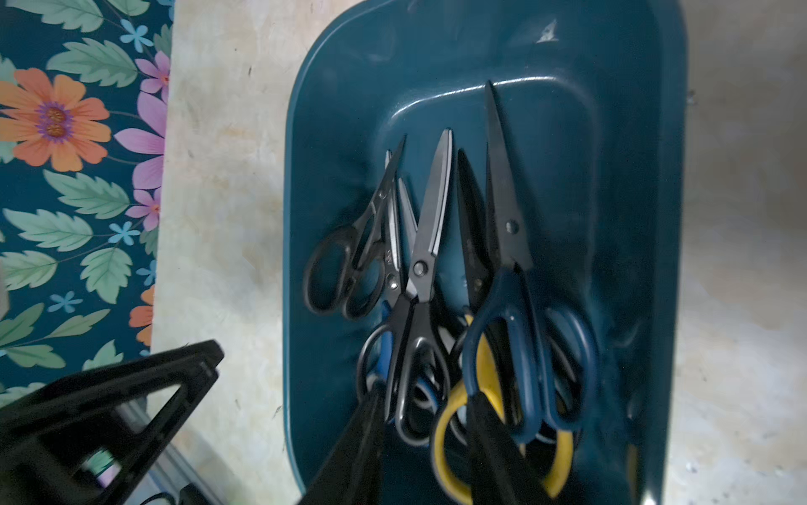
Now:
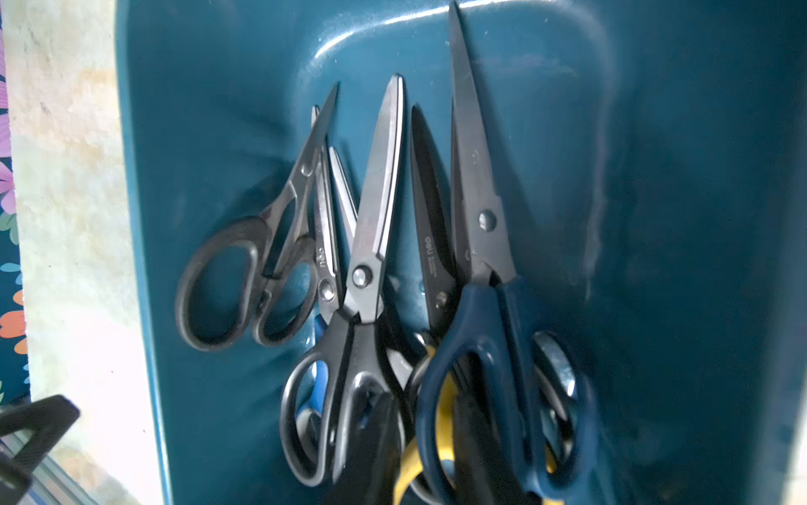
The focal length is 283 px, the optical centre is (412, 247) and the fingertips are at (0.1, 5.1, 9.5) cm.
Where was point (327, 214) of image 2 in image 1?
[394, 226]
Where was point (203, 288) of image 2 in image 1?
[317, 271]
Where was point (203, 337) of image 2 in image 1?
[316, 304]
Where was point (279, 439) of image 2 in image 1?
[351, 395]
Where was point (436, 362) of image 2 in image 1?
[474, 325]
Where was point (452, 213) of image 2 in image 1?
[487, 223]
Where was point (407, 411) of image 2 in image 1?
[452, 369]
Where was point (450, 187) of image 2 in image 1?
[485, 205]
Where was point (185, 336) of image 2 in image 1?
[307, 301]
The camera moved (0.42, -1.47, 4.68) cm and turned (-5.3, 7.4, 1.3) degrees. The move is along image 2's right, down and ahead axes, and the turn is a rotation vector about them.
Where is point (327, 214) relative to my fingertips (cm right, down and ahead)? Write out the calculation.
Match in image 1: (394, 226)
Lens distortion: small
With the camera's turn undone = (394, 226) rotated by (5.3, -7.4, -1.3) degrees = (356, 200)
Disparity in x = 356 - 327 = 29 px
Pixels from centre = 356 - 412 = -56 px
Depth = (focal length × move right - pixels from centre × move ahead) / disparity = (283 × 0.42 - (-56) × 4.68) / 29 = (118.86 - (-262.08)) / 29 = 380.94 / 29 = 13.1 cm
Right of the camera = (x - centre x) × depth / focal length = (327 - 412) × 13.1 / 283 = -3.9 cm
Down from the camera = (y - centre y) × depth / focal length = (214 - 247) × 13.1 / 283 = -1.5 cm
From the fingertips = (right, down, depth) - fingertips = (-3.9, -1.5, 13.1) - (0.1, 5.1, 9.5) = (-4.0, -6.6, 3.6) cm
Between the fingers? no
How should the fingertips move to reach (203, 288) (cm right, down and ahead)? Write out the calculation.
Match in image 1: (317, 271)
Lens distortion: small
With the camera's turn undone = (317, 271) rotated by (5.3, -7.4, -1.3) degrees = (275, 248)
Disparity in x = 275 - 203 = 72 px
Pixels from centre = 275 - 412 = -137 px
Depth = (focal length × move right - pixels from centre × move ahead) / disparity = (283 × 0.42 - (-137) × 4.68) / 72 = (118.86 - (-641.16)) / 72 = 760.02 / 72 = 10.6 cm
Right of the camera ≈ -7.9 cm
Down from the camera ≈ 1.4 cm
From the fingertips = (right, down, depth) - fingertips = (-7.9, 1.4, 10.6) - (0.1, 5.1, 9.5) = (-8.0, -3.7, 1.1) cm
Between the fingers? no
